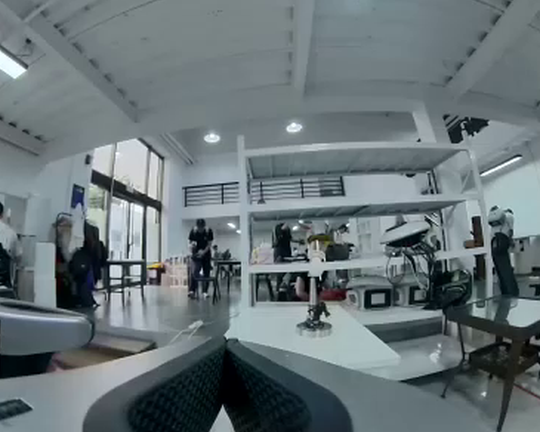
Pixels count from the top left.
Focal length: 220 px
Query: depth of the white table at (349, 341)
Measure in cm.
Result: Approximately 76.0 cm
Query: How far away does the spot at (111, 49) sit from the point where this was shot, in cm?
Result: Approximately 135.8 cm
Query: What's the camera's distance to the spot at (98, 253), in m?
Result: Approximately 3.044 m
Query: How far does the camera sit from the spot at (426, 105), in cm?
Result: Approximately 216.9 cm
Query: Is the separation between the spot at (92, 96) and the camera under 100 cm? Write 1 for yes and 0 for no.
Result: 0
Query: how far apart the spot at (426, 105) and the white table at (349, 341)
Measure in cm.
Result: Approximately 263.8 cm
